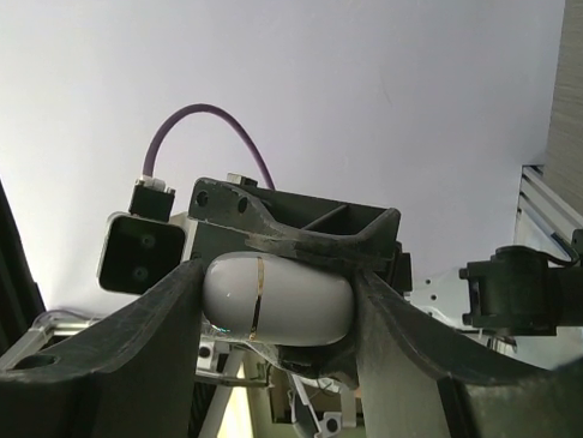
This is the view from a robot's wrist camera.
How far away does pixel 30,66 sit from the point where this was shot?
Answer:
759 millimeters
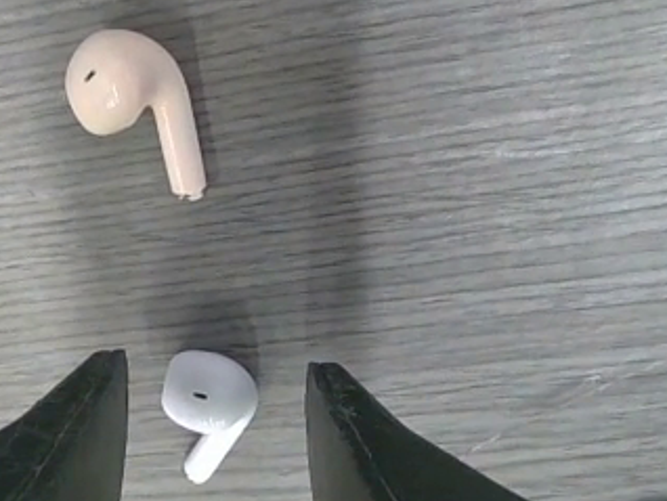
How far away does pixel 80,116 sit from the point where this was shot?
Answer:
129 millimeters
